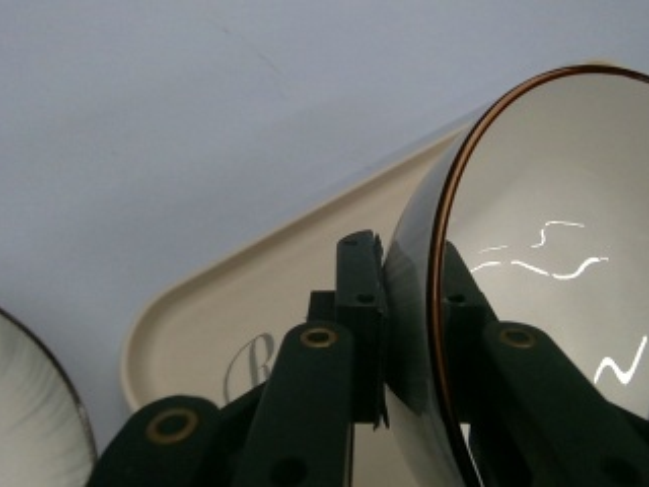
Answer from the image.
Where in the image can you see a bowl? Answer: (617, 264)
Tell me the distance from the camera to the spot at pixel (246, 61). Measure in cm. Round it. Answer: Approx. 26 cm
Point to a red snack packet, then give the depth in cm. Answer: No red snack packet visible
